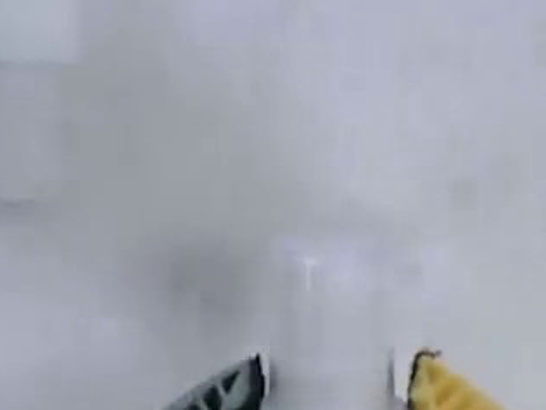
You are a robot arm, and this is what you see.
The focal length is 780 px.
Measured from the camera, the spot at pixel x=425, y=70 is 5 inches away.
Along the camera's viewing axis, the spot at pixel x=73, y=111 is 6 inches out.
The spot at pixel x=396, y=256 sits 6 inches from the camera.
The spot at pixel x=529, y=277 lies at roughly 6 inches from the camera.
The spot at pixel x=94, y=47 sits 6 inches from the camera.
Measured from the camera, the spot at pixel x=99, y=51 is 6 inches away.
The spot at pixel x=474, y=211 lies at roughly 6 inches from the camera.
